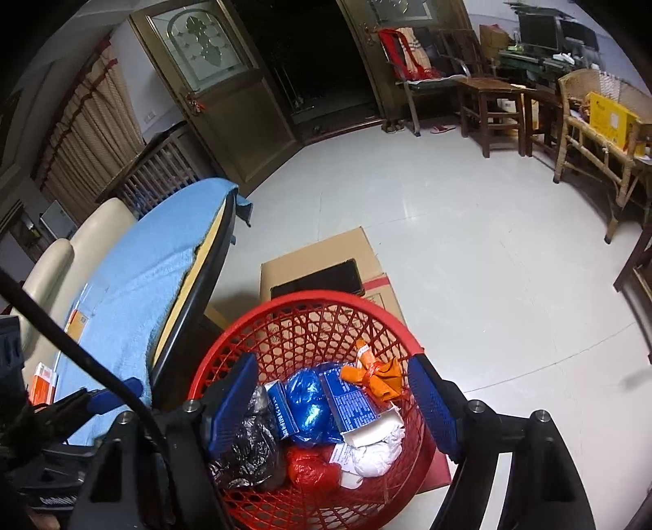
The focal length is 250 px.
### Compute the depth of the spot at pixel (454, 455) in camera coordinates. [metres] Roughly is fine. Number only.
0.06

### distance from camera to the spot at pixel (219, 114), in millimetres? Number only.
1447

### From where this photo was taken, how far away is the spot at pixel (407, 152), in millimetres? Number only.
1523

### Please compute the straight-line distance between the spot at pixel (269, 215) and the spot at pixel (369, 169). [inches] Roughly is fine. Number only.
29

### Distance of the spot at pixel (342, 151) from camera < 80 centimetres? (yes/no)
No.

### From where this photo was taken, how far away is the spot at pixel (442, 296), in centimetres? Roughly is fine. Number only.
82

